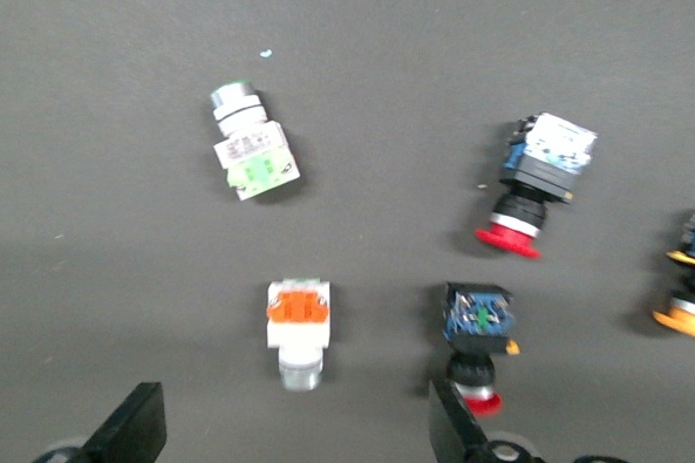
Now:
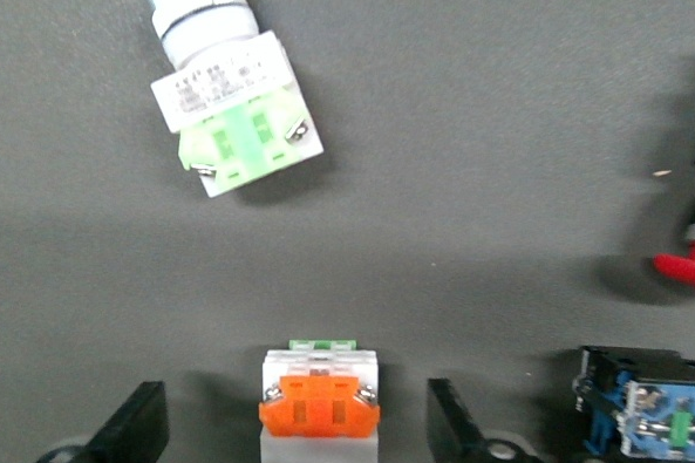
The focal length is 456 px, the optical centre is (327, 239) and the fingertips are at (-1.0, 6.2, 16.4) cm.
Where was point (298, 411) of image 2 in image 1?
[287, 310]
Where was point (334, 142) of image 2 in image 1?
[306, 170]
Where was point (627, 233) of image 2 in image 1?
[465, 219]
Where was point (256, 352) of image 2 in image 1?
[263, 285]
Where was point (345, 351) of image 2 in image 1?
[313, 282]
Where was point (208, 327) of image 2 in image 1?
[236, 271]
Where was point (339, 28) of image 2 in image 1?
[309, 111]
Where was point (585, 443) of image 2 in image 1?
[445, 335]
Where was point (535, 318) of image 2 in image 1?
[418, 265]
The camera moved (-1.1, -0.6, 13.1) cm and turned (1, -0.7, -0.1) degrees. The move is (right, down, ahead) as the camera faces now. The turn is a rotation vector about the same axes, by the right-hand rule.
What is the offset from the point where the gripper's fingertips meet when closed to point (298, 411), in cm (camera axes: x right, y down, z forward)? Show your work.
Match in image 1: (287, 310)
Lens distortion: small
Corrected for the turn = (287, 310) rotated by (-1, 0.7, 0.1) degrees = (292, 318)
Shift in y = 318 − 411 = -93 px
Pixels from centre = 318 − 239 = 79 px
Depth = (focal length × move down − pixels from centre × move ahead) ÷ shift = (456 × (-0.6) − 79 × 13.1) ÷ (-93) = (-273.6 − 1034.9) ÷ (-93) = -1308.5 ÷ (-93) = 14.1 cm
Right of the camera = (x − centre x) × depth ÷ focal length = (298 − 327) × 14.1 ÷ 456 = -0.9 cm
Down from the camera = (y − centre y) × depth ÷ focal length = (411 − 239) × 14.1 ÷ 456 = 5.3 cm
Offset = (right, down, depth) − fingertips = (-0.9, 5.3, 14.1) − (-1.0, 6.2, 16.4) = (0.1, -0.9, -2.3) cm
Between the fingers? maybe
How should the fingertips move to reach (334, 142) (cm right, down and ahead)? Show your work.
Match in image 1: (306, 170)
Lens distortion: small
Corrected for the turn = (306, 170) rotated by (-1, 0.7, 0.1) degrees = (312, 178)
Shift in y = 178 − 142 = 36 px
Pixels from centre = 178 − 239 = -61 px
Depth = (focal length × move down − pixels from centre × move ahead) ÷ shift = (456 × (-0.6) − (-61) × 13.1) ÷ 36 = (-273.6 − (-799.1)) ÷ 36 = 525.5 ÷ 36 = 14.6 cm
Right of the camera = (x − centre x) × depth ÷ focal length = (334 − 327) × 14.6 ÷ 456 = 0.2 cm
Down from the camera = (y − centre y) × depth ÷ focal length = (142 − 239) × 14.6 ÷ 456 = -3.1 cm
Offset = (right, down, depth) − fingertips = (0.2, -3.1, 14.6) − (-1.0, 6.2, 16.4) = (1.2, -9.3, -1.8) cm
Between the fingers? no
